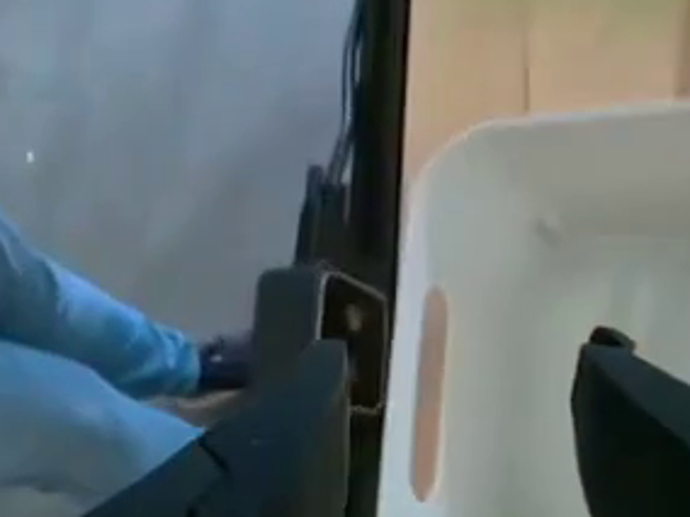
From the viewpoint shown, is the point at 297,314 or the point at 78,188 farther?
the point at 78,188

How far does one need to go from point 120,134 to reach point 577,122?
1.414 m

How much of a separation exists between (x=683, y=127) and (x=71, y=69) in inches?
63.91

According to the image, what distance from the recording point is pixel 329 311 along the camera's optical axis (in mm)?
257

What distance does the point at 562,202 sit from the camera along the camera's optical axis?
0.847 feet

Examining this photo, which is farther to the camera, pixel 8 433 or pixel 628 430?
pixel 8 433

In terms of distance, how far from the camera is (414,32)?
1.089 ft

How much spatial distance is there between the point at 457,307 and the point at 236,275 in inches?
41.24

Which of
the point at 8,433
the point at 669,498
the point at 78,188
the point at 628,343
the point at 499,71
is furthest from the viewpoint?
the point at 78,188

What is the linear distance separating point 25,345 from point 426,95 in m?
0.548

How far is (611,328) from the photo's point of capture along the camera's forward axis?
0.849ft

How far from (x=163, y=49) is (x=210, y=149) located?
0.277m

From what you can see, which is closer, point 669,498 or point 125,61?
point 669,498

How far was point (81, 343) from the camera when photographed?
806 millimetres

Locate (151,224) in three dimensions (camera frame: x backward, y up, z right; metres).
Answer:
(-1.417, 0.061, -0.339)

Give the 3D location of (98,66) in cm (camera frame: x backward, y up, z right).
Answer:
(-161.6, 38.9, -49.7)

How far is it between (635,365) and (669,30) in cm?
22.8

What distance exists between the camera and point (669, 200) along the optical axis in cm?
24.8

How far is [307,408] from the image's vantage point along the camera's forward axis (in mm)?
82

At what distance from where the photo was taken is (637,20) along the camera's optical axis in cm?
28.9

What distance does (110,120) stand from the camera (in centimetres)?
155.1

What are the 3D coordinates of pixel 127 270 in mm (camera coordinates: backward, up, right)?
(-1405, -20, -378)

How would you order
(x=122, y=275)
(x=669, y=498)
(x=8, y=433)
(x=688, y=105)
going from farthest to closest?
(x=122, y=275)
(x=8, y=433)
(x=688, y=105)
(x=669, y=498)
